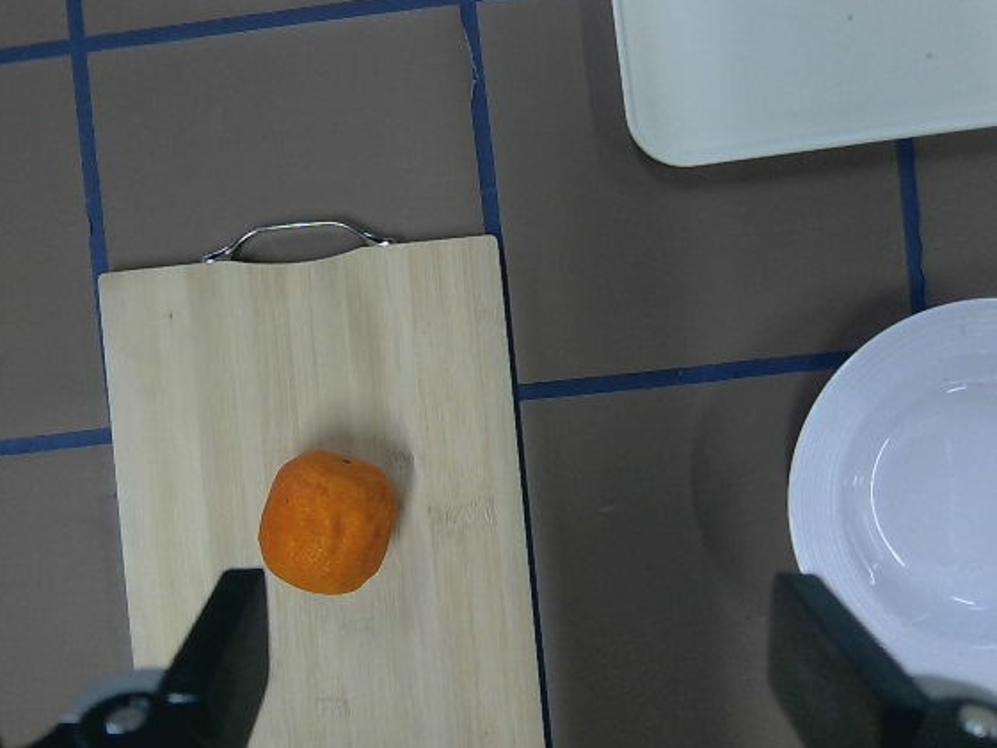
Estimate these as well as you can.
Q1. Confirm or deny: the orange is wider than 40 millimeters.
A1. Yep

